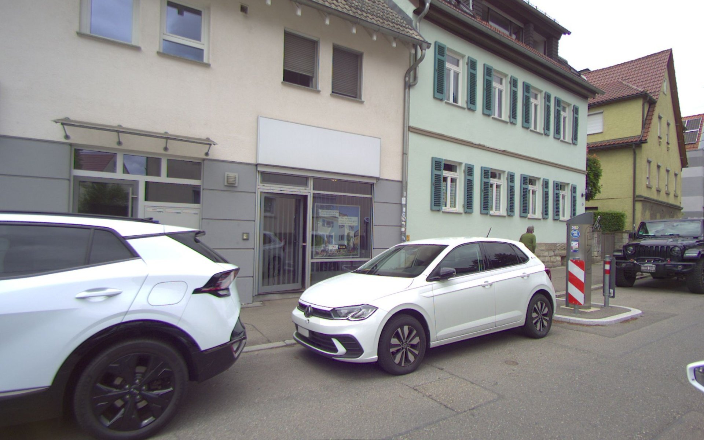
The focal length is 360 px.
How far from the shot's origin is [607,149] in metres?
21.0

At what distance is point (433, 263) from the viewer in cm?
441

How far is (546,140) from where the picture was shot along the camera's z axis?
13491mm

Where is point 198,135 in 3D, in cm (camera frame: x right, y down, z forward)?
(-294, -157, 677)

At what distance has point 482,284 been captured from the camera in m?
4.64

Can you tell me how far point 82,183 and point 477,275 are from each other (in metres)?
8.23

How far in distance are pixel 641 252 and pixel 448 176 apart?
5454 mm

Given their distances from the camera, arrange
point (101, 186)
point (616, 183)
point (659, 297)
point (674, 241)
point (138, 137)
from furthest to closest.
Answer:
1. point (616, 183)
2. point (101, 186)
3. point (674, 241)
4. point (659, 297)
5. point (138, 137)

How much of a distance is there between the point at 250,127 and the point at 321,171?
1.72 metres

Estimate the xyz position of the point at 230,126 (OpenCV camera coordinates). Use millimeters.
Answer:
(-2452, -1817, 7121)

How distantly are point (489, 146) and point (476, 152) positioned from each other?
624 millimetres

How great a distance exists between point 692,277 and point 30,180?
13.9 metres

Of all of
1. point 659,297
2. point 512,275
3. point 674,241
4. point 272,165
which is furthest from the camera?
point 674,241

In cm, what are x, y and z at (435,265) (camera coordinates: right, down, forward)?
(101, 51, 450)

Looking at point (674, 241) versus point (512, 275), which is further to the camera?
point (674, 241)

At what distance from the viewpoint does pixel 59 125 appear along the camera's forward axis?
5.78 m

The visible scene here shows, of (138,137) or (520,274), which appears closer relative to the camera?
(520,274)

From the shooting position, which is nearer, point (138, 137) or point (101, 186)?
point (138, 137)

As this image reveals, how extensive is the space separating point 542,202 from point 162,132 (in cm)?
1235

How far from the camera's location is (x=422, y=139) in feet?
31.8

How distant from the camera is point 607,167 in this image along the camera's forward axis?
823 inches

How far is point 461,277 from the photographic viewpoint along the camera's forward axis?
4.50m

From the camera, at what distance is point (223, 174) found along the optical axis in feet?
23.2
